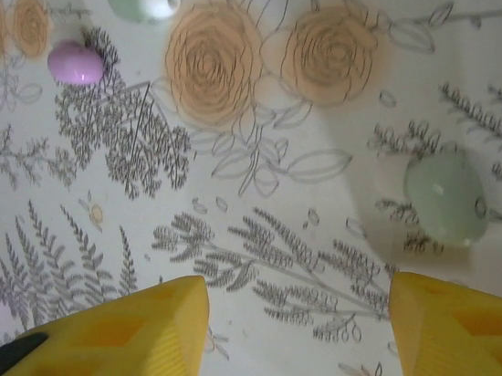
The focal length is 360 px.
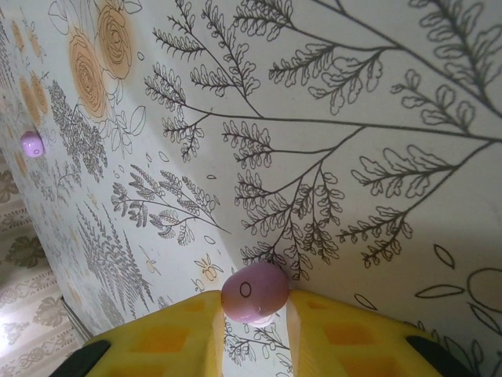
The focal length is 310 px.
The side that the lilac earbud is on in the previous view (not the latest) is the left.
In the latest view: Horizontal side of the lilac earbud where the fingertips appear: right
